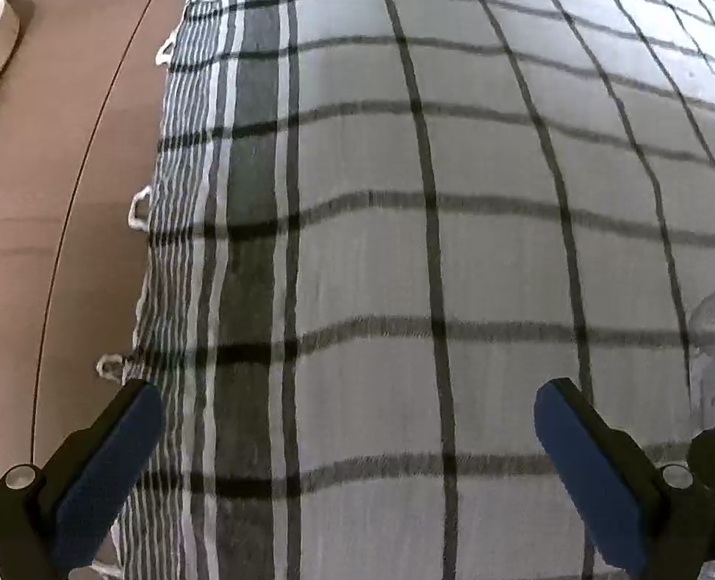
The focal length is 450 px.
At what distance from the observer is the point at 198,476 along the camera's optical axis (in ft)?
0.518

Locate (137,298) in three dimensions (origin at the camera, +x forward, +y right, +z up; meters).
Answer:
(0.184, -0.098, -0.005)

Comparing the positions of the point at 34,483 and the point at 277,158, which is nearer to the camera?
the point at 34,483

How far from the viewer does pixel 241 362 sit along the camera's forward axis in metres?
0.171

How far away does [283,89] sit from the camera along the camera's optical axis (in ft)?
0.693

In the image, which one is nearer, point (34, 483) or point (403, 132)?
point (34, 483)

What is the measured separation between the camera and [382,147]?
0.197 meters

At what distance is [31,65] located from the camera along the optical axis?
0.241m

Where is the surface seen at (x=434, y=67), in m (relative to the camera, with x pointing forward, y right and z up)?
(0.214, 0.041, 0.116)

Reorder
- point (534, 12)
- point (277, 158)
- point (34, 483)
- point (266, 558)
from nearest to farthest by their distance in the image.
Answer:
point (34, 483) → point (266, 558) → point (277, 158) → point (534, 12)

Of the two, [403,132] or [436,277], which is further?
[403,132]

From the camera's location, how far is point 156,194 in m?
0.195

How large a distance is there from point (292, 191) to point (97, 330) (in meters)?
0.109

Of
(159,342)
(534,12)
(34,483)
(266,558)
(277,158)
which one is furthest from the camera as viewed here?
(534,12)

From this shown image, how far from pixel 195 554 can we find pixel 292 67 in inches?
9.25

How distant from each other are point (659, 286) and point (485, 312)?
9.0cm

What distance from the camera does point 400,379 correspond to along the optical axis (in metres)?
0.168

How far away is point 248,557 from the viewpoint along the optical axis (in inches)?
5.84

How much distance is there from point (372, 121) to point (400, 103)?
1.8 cm

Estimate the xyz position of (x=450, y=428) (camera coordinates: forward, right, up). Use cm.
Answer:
(16.2, 3.5, -5.2)

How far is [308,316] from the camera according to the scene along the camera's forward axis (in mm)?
176

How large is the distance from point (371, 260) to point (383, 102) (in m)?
0.083

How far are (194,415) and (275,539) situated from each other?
58mm
